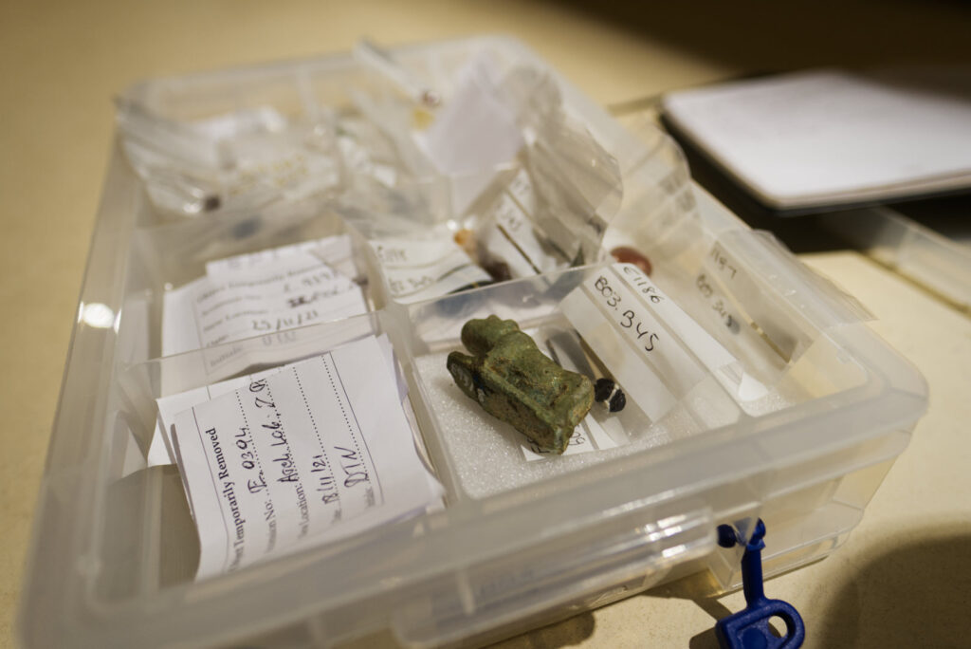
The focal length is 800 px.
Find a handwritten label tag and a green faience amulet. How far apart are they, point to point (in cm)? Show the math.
Handwritten label tag: at (299, 459), depth ~ 18.8 cm
Green faience amulet: at (521, 381), depth ~ 19.3 cm
Offset in the image plane ~ 5.5 cm
Depth offset = 19.3 - 18.8 = 0.5 cm
Total distance = sqrt(offset in the image plane**2 + depth offset**2) = sqrt(5.5**2 + 0.5**2) = 5.5 cm
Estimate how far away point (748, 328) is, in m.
0.22
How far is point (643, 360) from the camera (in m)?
0.20
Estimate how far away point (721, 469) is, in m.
0.17
